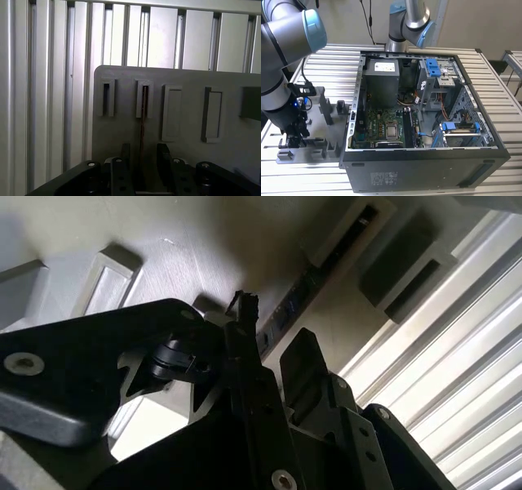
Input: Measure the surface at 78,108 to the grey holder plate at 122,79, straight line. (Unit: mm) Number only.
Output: 58
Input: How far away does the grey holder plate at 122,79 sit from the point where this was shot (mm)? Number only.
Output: 165
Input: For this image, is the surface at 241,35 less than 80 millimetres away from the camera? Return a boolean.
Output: false
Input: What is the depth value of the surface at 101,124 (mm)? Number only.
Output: 169
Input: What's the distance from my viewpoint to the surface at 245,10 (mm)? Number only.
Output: 173
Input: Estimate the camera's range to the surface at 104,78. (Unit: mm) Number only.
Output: 160
